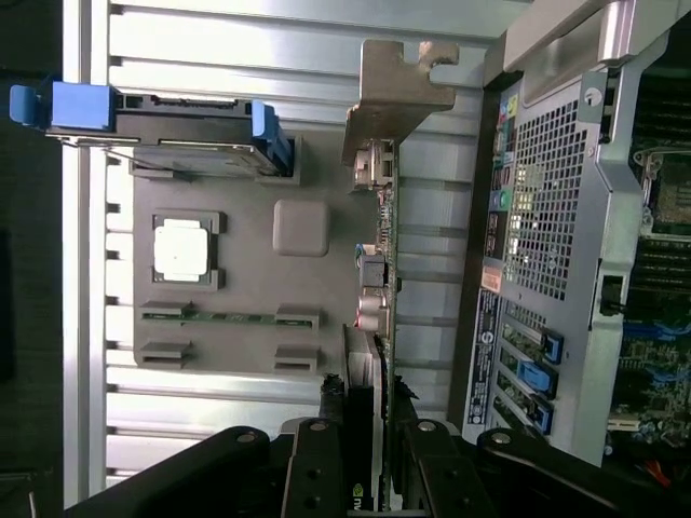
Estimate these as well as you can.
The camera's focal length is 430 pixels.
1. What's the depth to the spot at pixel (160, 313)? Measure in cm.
33.7 centimeters.
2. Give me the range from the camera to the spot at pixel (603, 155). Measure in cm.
21.0 centimeters from the camera.
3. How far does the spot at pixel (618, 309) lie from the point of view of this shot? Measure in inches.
8.0 inches.
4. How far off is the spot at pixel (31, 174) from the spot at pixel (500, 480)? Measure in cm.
Close to 143.4 centimeters.
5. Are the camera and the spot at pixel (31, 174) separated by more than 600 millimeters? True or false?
true
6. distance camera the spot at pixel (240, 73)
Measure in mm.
Approximately 350 millimeters.
